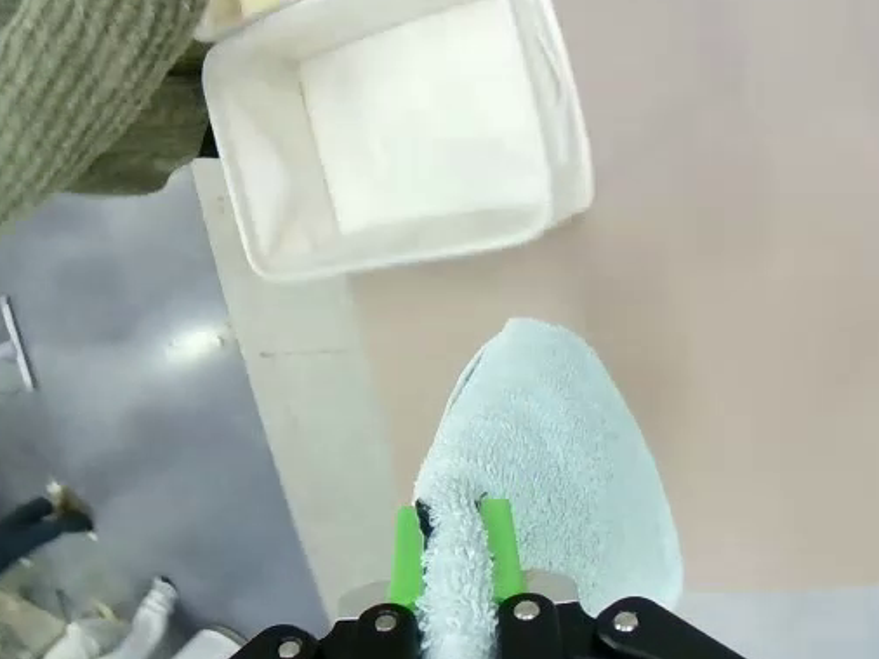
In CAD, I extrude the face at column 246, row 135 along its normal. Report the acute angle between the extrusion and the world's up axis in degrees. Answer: approximately 79°
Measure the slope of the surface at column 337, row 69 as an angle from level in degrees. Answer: approximately 2°
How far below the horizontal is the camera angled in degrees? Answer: approximately 59°
